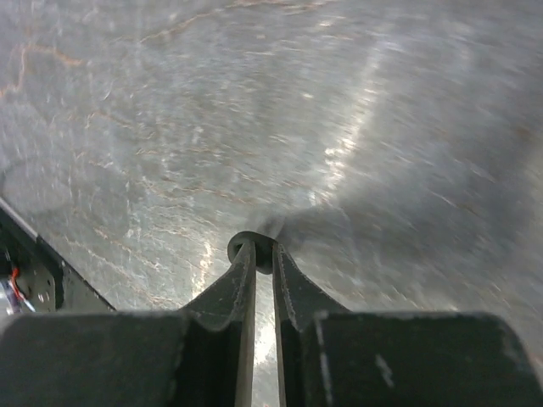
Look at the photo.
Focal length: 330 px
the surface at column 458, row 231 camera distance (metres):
0.119
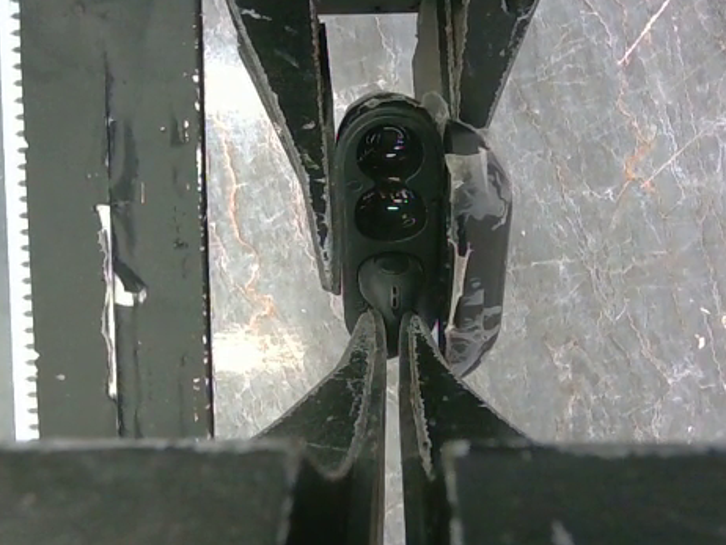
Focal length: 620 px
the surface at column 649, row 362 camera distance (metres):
0.435
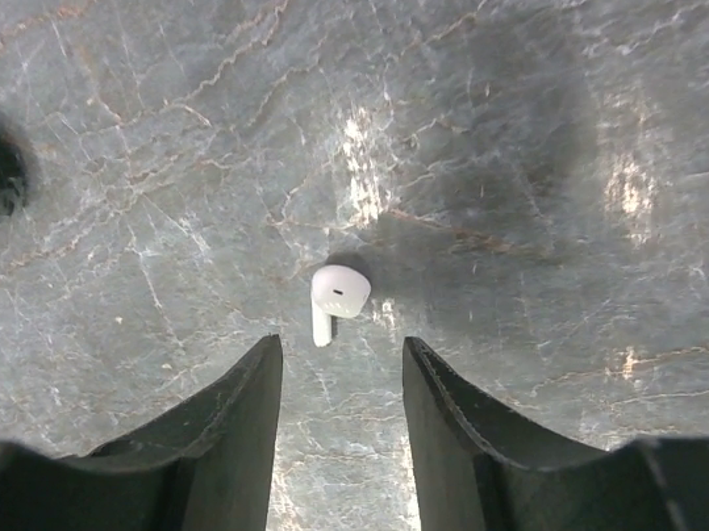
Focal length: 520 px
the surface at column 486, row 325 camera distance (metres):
0.154
